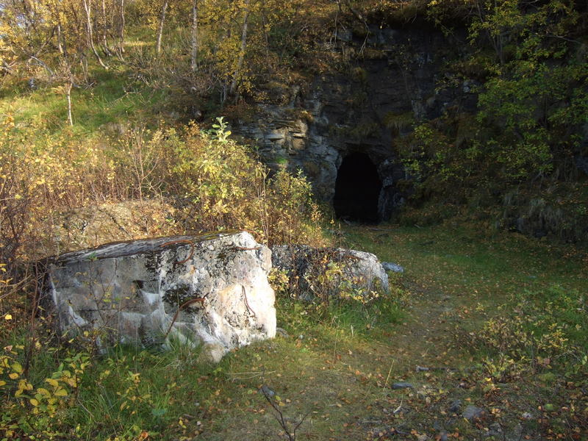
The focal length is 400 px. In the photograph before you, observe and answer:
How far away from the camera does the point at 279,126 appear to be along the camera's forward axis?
49.5ft

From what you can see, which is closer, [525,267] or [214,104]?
[525,267]

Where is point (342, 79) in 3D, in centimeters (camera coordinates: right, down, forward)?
(199, -573, 1628)

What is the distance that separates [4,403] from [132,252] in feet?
6.16

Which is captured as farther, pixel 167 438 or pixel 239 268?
pixel 239 268

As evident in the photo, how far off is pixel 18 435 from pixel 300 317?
358cm

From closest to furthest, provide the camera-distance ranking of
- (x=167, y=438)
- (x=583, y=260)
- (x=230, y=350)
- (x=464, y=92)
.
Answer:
(x=167, y=438) → (x=230, y=350) → (x=583, y=260) → (x=464, y=92)

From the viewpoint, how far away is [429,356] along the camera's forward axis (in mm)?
5238

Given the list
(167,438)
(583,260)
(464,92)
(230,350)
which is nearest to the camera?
(167,438)

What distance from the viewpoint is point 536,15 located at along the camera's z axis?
1204 cm

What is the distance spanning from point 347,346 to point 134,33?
2207 cm

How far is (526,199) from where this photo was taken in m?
11.8

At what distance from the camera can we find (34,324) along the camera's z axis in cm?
408

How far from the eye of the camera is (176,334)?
173 inches

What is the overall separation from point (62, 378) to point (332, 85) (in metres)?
15.0

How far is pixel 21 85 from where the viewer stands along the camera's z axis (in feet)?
57.2

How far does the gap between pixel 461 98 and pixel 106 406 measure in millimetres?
15651

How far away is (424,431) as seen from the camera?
3328 millimetres

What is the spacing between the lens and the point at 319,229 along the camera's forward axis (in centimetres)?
934

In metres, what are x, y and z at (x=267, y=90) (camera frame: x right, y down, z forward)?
(-1.03, -5.00, 15.34)

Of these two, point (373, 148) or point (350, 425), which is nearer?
point (350, 425)

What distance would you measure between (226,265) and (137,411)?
1816 mm

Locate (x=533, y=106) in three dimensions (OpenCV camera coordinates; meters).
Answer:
(7.27, -3.46, 12.12)
